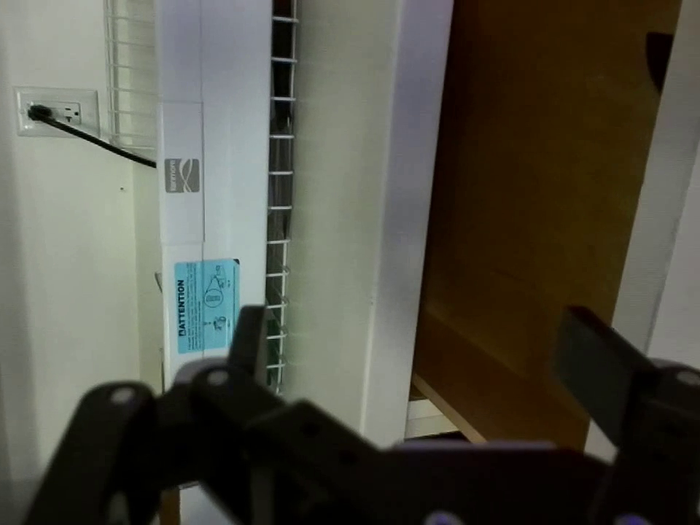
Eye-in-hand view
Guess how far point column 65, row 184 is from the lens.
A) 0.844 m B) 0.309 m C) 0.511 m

A

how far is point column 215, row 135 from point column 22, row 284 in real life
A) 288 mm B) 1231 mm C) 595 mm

C

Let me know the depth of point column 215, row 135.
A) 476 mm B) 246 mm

A

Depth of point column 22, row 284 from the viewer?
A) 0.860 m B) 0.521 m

A

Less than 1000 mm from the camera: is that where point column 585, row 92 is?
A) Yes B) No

A

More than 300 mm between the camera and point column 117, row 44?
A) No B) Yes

B

